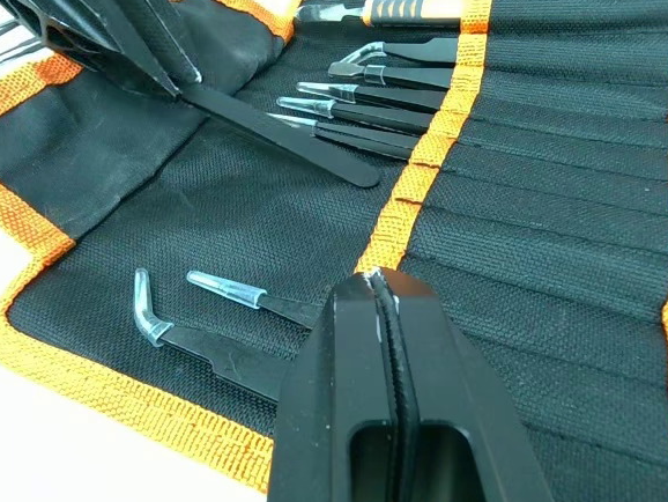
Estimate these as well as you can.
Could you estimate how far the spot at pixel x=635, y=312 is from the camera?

About 9.6 cm

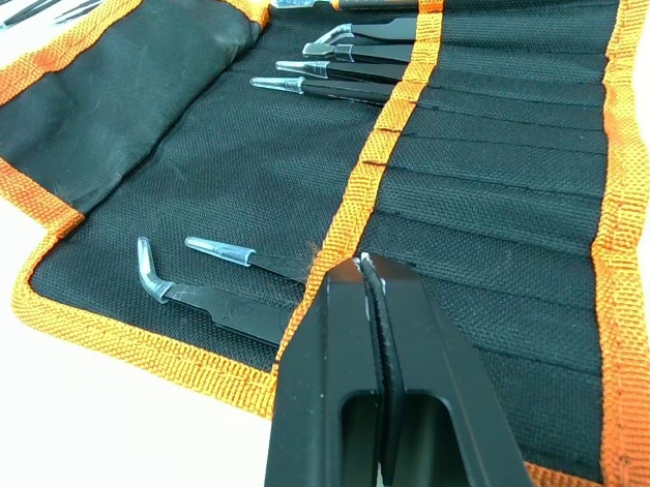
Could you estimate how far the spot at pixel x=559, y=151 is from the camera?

About 11.3 cm

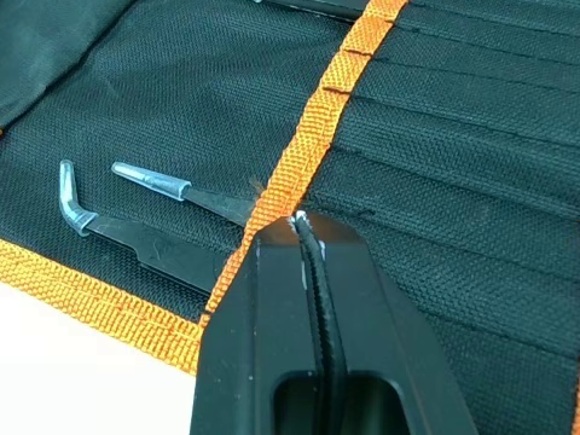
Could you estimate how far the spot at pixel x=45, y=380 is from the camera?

About 9.6 cm

